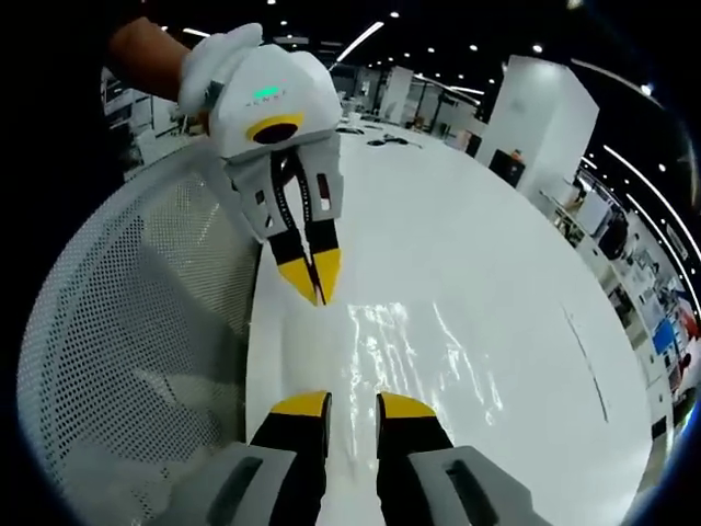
what depth is the surface at (464, 121) at
Report lengths in inches. Return JSON.
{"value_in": 169.3}
The surface at (276, 121) is how far from the camera, in inches? Return JSON.
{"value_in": 3.6}
Range to the surface at (312, 275), in inches? Return JSON.
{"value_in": 7.0}
Tell me how far into the scene the surface at (283, 317) sits, measured from the camera. Report lengths in inches. Return JSON.
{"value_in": 9.0}
ok so the surface at (421, 269) and the surface at (491, 139), which one is further away from the camera in this shot
Return JSON.
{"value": "surface at (491, 139)"}
Taking depth into account, what's the distance between the surface at (283, 317) and the surface at (421, 269), in inches? Return JSON.
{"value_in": 8.0}
Has the surface at (450, 272) got more than 6 inches of space between it and the camera? Return JSON.
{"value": true}
